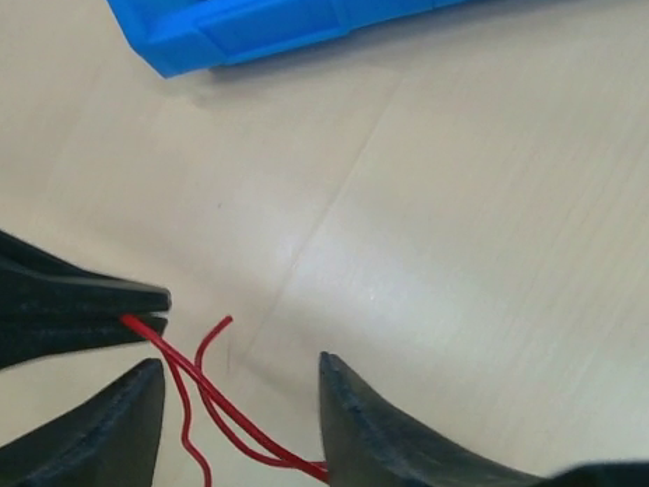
The large blue plastic bin near 295,2 is positioned to the gripper's right.
The forward distance from the fingertips along the gripper's pointing direction to the large blue plastic bin near 295,2 is 0.188 m.
